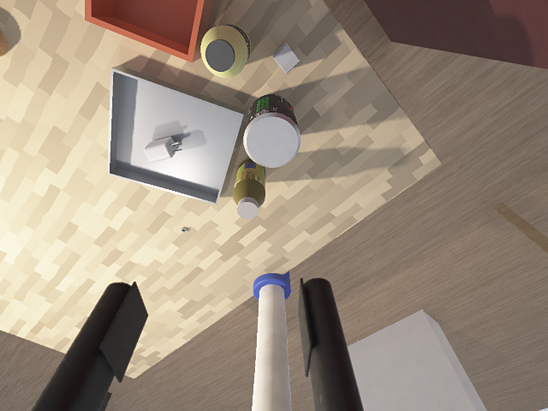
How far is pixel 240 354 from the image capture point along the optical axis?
2275 mm

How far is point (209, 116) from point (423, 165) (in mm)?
381

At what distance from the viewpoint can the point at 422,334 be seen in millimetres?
1877

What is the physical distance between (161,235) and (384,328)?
2.049 meters

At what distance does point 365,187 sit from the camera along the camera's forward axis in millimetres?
521

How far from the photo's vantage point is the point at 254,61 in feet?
1.317

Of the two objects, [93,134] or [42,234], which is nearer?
[93,134]

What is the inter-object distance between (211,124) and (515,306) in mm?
2539

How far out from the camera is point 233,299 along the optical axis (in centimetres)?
69.4

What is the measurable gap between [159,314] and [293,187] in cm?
50.3

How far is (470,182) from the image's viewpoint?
1414 mm

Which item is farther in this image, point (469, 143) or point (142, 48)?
point (469, 143)

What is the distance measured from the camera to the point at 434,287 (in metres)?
1.855

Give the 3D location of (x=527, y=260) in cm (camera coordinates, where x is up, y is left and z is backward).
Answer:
(-34.4, -157.4, -173.1)

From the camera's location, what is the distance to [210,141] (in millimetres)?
464

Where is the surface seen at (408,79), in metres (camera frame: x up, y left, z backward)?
(0.517, -0.548, -1.138)

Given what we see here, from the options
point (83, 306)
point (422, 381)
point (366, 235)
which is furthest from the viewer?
point (422, 381)
